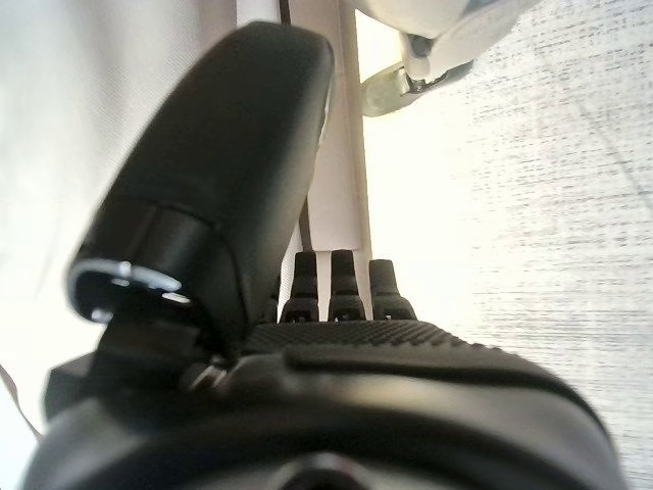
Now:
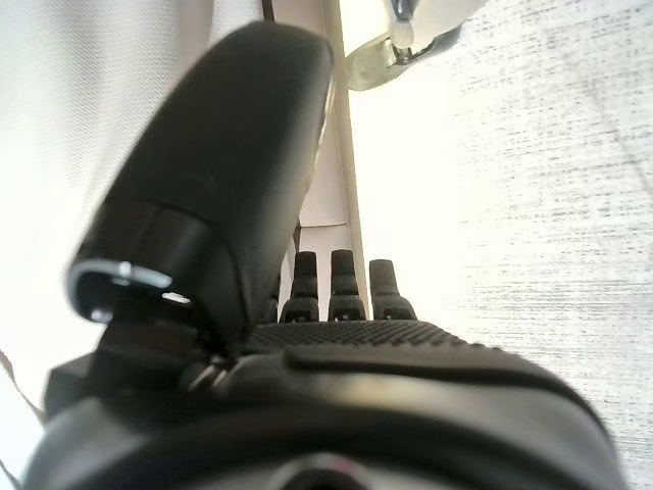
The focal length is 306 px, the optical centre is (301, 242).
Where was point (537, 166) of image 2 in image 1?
[551, 194]
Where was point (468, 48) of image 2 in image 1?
[481, 78]
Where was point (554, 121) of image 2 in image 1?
[568, 151]
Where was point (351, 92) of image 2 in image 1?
[365, 118]
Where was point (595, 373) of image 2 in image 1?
[613, 406]
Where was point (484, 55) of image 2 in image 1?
[497, 85]
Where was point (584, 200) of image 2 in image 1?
[599, 229]
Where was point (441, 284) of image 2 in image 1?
[453, 310]
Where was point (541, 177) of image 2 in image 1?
[555, 205]
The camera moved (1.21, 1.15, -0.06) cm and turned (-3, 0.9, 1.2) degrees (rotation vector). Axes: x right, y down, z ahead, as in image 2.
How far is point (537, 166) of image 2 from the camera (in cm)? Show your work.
Same point in image 1: (551, 194)
Lens distortion: small
Without the rotation = (551, 194) rotated by (3, -0.9, -1.2) degrees = (544, 173)
Parallax in x = 544 - 537 = 7 px, too small to triangulate
Depth by eye ≈ 51.9 cm
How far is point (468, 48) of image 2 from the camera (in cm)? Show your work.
Same point in image 1: (481, 78)
Lens distortion: small
Without the rotation = (481, 78) rotated by (3, -0.9, -1.2) degrees = (476, 55)
Parallax in x = 476 - 468 = 8 px, too small to triangulate
Depth by eye ≈ 50.5 cm
